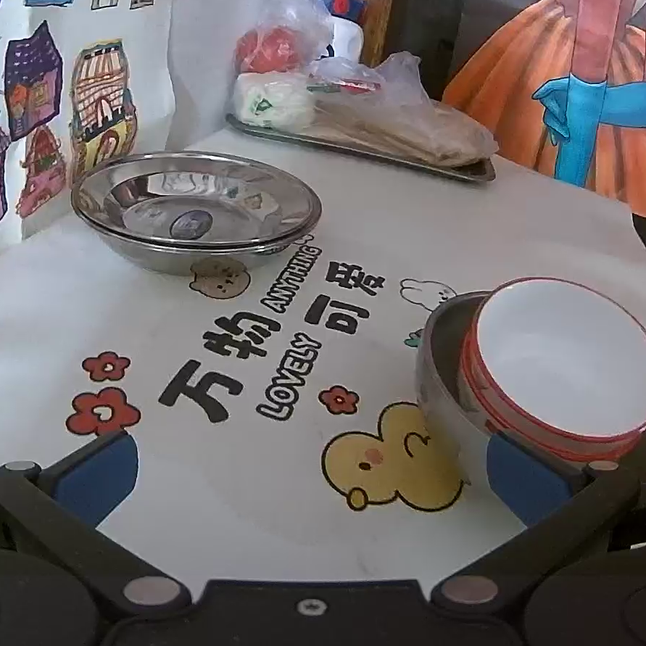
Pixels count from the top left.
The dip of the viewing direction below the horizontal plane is 34°.
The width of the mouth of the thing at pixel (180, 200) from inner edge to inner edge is 15.0 cm.
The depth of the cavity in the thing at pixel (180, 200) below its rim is 2.6 cm.
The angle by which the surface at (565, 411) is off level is 5°.
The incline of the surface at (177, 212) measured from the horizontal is 4°.
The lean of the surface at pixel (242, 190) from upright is 58°.
